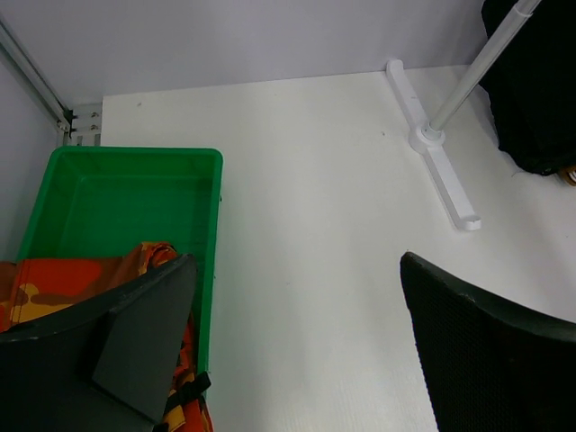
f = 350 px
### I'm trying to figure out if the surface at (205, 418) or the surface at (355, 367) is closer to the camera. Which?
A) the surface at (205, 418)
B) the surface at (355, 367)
A) the surface at (205, 418)

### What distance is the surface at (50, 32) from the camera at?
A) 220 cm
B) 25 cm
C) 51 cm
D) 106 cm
C) 51 cm

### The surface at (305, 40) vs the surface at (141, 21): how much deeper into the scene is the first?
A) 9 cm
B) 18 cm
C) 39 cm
A) 9 cm

